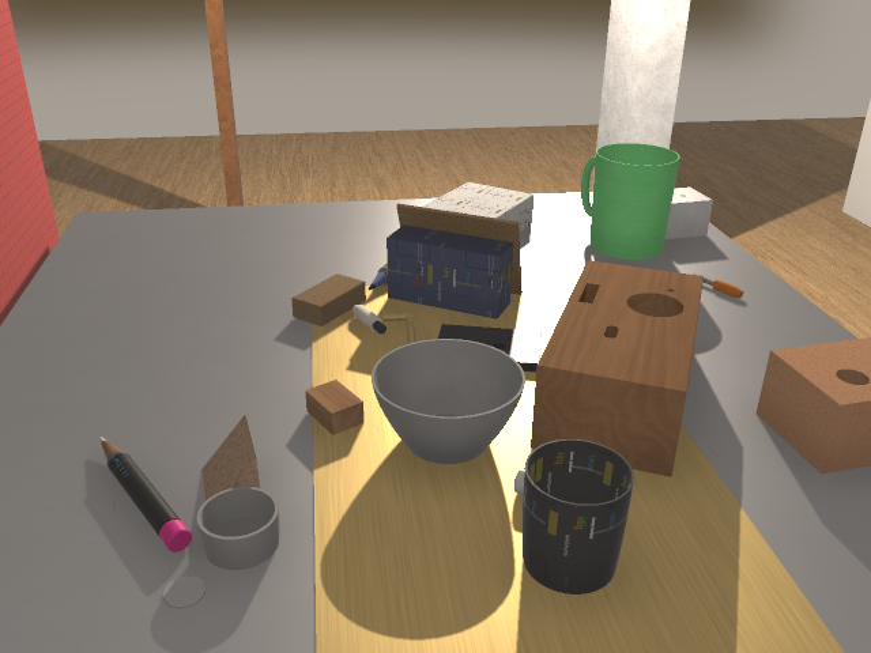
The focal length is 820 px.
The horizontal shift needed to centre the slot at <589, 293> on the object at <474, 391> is 171 millimetres.
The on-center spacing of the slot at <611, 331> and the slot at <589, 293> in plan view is 73 millimetres.
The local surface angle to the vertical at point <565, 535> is 2 deg.
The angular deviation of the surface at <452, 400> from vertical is 30 deg.
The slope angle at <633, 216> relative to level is 88 deg.
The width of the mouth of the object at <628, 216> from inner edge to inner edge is 94 millimetres.
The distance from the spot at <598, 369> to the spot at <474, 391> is 114 millimetres.
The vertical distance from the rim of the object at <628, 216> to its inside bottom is 112 millimetres.
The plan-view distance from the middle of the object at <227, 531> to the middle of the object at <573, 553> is 216 millimetres.
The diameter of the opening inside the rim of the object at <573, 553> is 63 millimetres.
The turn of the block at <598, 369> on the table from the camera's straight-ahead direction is 19 deg.
